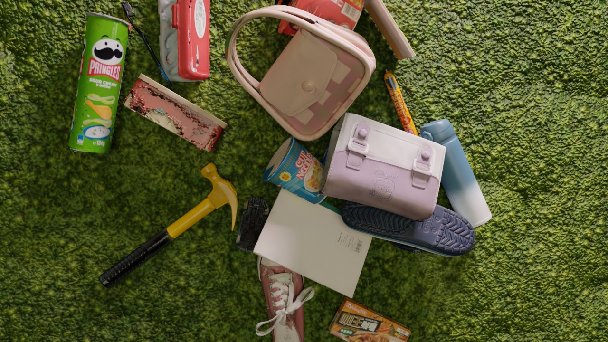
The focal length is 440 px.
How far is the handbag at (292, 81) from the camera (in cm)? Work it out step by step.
Edges: (243, 15), (346, 110)
Actual size across the line of sight: about 23.5 cm
Size in pixels = sqrt((346 - 243)^2 + (110 - 15)^2) = 140 px
Distance from the camera = focal length * actual size / size in pixels = 440 * 23.5 / 140 = 73.9 cm
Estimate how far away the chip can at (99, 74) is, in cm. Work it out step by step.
Edges: (108, 15), (89, 152)
Actual size across the line of sight: about 24.3 cm
Size in pixels = sqrt((108 - 89)^2 + (152 - 15)^2) = 138 px
Distance from the camera = focal length * actual size / size in pixels = 440 * 24.3 / 138 = 77.5 cm
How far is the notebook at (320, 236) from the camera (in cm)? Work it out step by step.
Edges: (266, 219), (363, 264)
Actual size across the line of sight: about 20.4 cm
Size in pixels = sqrt((363 - 266)^2 + (264 - 219)^2) = 107 px
Distance from the camera = focal length * actual size / size in pixels = 440 * 20.4 / 107 = 83.9 cm
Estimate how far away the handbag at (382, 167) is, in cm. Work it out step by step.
Edges: (327, 151), (440, 183)
Actual size across the line of sight: about 20.6 cm
Size in pixels = sqrt((440 - 327)^2 + (183 - 151)^2) = 117 px
Distance from the camera = focal length * actual size / size in pixels = 440 * 20.6 / 117 = 77.5 cm
